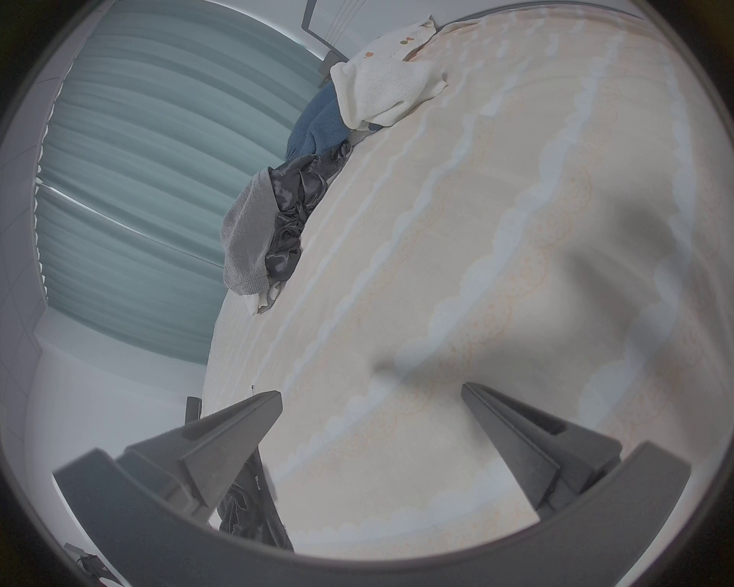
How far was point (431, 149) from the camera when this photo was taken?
0.495 ft

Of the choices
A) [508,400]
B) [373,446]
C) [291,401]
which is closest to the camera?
[508,400]

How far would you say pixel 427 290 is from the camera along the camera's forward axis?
4.50 inches

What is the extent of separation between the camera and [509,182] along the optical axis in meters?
0.091

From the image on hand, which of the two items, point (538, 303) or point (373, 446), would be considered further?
point (373, 446)

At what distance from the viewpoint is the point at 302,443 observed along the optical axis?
15.1 cm

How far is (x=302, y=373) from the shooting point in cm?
18.5

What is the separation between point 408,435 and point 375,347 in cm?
5.7

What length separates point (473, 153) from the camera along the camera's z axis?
4.50 inches

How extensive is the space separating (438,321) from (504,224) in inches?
2.51

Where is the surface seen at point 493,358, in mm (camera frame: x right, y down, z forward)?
(57, 29, 77)

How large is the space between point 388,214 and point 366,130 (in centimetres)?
23.6

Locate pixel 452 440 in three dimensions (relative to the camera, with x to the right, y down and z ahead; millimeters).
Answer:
(41, 69, 76)

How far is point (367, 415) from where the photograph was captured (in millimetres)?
115

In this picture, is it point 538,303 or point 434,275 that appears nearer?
point 538,303

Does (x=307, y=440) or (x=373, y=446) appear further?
(x=307, y=440)

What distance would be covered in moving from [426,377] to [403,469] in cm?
5.4

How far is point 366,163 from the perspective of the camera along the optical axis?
0.241 m

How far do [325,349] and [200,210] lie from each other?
65.08 inches

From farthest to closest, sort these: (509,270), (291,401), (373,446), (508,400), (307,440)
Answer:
(291,401) → (307,440) → (373,446) → (509,270) → (508,400)

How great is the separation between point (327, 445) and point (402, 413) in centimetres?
7.9

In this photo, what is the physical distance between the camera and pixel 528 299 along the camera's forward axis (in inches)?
2.86

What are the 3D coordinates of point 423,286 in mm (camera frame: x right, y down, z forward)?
(35, -5, 117)
